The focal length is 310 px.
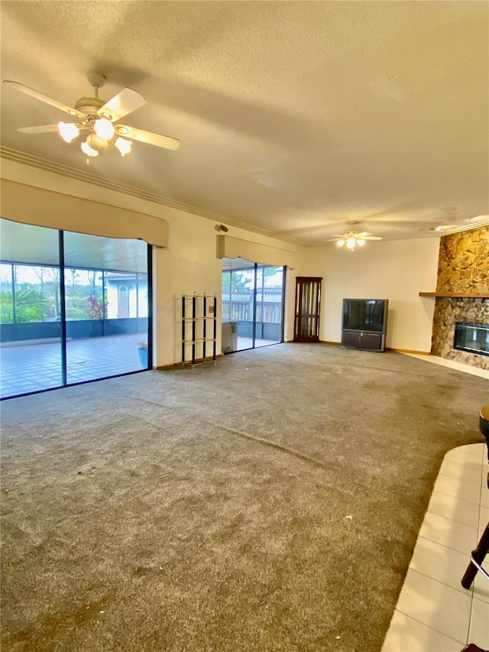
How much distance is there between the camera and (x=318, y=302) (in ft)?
29.6

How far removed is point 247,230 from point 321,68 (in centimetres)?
505

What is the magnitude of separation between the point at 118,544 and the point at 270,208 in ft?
16.6

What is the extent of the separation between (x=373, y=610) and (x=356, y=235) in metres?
6.12

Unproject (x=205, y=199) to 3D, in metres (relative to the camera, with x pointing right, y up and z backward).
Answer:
(-0.62, 2.04, -4.96)

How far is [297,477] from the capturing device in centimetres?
231

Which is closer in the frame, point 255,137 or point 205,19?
point 205,19

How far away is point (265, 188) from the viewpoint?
438 cm

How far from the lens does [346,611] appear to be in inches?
52.4

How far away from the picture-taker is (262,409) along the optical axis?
3666mm

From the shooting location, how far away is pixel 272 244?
788cm

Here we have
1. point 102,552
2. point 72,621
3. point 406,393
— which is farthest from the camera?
point 406,393

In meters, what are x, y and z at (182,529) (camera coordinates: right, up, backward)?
(-0.36, -1.18, -1.79)

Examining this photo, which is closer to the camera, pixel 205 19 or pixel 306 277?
pixel 205 19

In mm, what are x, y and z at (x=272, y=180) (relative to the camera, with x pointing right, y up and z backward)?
(370, 1929, -4090)

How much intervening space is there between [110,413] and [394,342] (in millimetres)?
7057

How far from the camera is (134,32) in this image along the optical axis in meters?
1.81

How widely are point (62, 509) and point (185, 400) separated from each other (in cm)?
203

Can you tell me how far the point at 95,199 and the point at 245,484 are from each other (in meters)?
4.08

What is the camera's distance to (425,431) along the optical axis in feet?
10.4

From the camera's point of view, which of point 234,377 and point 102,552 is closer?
point 102,552

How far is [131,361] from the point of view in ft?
19.4

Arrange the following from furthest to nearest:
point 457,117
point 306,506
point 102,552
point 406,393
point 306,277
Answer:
point 306,277
point 406,393
point 457,117
point 306,506
point 102,552
